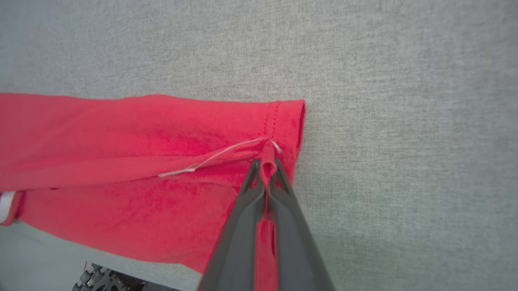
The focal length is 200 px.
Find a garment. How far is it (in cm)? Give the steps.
Pixel: (89, 150)
Edges: (146, 260), (152, 95)
Span in the image = √((152 - 146)² + (260 - 95)²) = 165 px
Real span ≈ 12.9 cm
Distance from the camera = focal length · real span / span in the image = 200 · 12.9 / 165 = 15.6 cm
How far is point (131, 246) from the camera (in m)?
0.157
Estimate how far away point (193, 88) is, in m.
0.142
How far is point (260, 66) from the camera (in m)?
0.128
